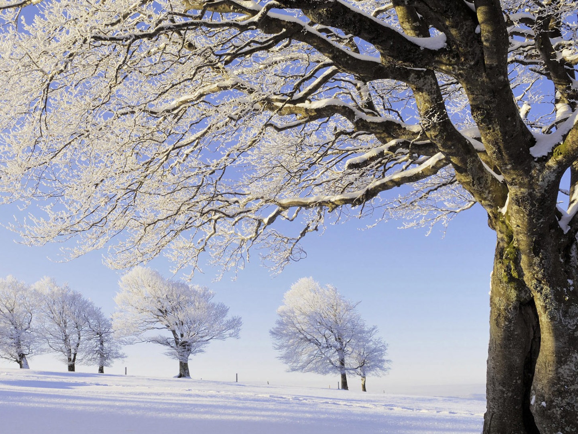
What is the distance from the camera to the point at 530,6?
6.76 m

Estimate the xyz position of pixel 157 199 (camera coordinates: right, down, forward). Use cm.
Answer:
(-214, -28, 688)

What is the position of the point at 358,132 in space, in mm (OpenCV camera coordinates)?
(1064, -1316, 6769)

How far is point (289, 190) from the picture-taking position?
291 inches

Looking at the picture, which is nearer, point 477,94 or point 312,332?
point 477,94

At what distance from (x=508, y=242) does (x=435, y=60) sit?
2745 mm

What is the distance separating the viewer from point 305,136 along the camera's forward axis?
21.1ft

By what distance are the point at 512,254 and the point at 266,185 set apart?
375 centimetres

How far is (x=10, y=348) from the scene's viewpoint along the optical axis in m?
29.2

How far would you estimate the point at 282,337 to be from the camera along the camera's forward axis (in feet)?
89.6

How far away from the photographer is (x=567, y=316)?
5153 mm

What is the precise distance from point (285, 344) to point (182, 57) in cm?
2423

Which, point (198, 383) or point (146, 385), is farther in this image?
point (198, 383)

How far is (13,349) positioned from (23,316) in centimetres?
233

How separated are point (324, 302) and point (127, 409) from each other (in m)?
22.3

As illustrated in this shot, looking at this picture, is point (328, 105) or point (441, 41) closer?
point (441, 41)

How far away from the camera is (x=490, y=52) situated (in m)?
4.05

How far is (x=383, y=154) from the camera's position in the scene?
6129mm

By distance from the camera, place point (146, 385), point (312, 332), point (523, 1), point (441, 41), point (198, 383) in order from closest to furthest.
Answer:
point (441, 41) → point (523, 1) → point (146, 385) → point (198, 383) → point (312, 332)

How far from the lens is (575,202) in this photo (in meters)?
5.74

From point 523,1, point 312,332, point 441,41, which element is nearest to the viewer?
point 441,41

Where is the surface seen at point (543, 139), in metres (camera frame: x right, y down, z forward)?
(2.86, -0.87, 5.04)

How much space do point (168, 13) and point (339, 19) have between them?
152 centimetres
